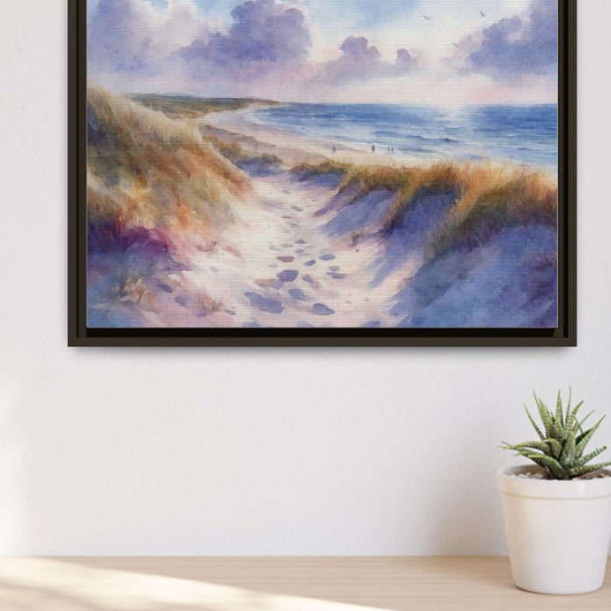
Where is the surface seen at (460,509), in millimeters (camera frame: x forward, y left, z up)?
(1813, -249, -324)

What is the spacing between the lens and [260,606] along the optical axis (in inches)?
60.9

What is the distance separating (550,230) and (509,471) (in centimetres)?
39

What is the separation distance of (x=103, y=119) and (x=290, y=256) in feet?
1.21

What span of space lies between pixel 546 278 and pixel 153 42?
73 centimetres

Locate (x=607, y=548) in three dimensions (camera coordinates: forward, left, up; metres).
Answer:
(1.67, -0.45, -0.36)

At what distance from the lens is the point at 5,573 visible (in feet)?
5.66

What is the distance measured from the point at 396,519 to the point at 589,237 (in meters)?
0.55

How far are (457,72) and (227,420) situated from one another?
667 millimetres

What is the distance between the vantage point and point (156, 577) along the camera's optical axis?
170 centimetres

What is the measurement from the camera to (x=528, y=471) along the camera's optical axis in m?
1.66

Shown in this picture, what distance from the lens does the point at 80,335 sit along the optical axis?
70.5 inches

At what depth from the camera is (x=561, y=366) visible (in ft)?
5.89

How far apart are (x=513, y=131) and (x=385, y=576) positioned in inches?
28.1

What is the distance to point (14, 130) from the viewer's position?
178 centimetres

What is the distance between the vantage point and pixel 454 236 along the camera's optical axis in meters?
1.77

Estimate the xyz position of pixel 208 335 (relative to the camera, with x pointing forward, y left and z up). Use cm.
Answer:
(179, 15, -5)

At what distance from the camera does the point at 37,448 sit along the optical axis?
1.82m
